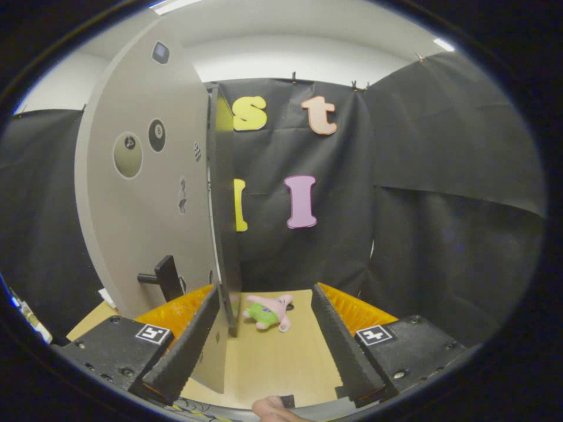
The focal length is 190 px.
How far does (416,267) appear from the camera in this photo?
668mm

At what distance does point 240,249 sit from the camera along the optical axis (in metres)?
1.01

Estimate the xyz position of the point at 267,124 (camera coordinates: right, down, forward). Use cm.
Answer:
(-6.3, -52.4, 89.8)

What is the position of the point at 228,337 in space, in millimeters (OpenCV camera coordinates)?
(-194, 575, 559)

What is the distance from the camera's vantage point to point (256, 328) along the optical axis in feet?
2.08

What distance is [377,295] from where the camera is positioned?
88.7 cm

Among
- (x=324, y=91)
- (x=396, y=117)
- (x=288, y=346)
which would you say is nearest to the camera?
(x=288, y=346)

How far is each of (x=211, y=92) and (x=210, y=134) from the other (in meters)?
0.14

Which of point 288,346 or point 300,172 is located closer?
point 288,346

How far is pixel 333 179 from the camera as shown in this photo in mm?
973

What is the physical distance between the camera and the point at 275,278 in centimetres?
105.9

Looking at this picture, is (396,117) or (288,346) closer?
(288,346)

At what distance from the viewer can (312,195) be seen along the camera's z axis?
0.97 meters

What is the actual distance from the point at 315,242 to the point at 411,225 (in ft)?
1.73

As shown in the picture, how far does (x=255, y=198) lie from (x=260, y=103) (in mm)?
606

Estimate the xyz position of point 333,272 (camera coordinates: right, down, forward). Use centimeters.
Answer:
(31.9, 42.3, 105.2)

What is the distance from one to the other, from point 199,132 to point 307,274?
3.279 ft

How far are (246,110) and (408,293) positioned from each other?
1365mm

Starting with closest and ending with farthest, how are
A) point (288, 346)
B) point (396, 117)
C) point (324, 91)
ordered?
point (288, 346)
point (396, 117)
point (324, 91)

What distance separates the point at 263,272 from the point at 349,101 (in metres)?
1.28

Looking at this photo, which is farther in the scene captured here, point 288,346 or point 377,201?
point 377,201

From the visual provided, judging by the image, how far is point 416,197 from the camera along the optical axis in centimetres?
68.5

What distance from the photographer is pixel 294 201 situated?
0.98 metres
